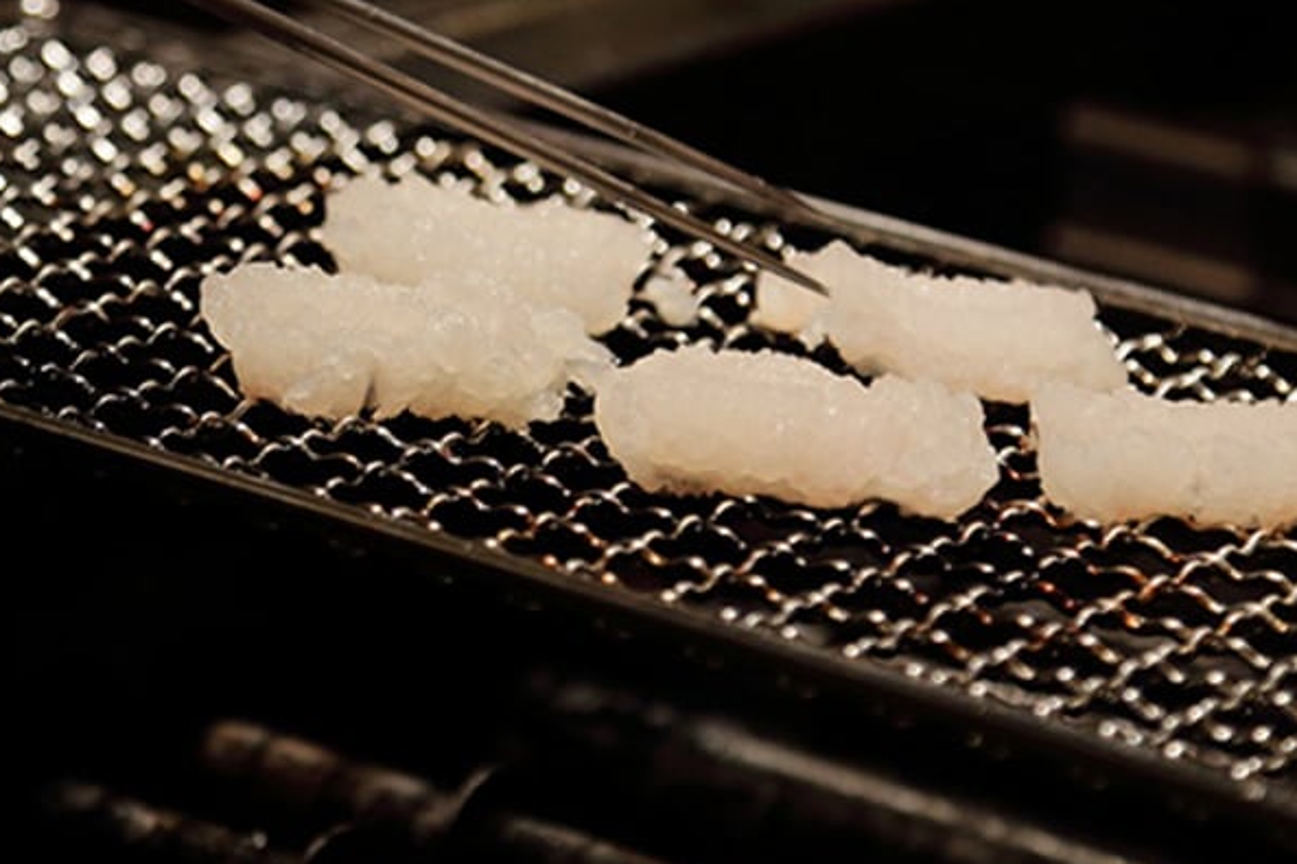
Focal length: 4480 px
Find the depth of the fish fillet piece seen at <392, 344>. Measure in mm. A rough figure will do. 522 mm
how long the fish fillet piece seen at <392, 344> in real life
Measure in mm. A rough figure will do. 48 mm
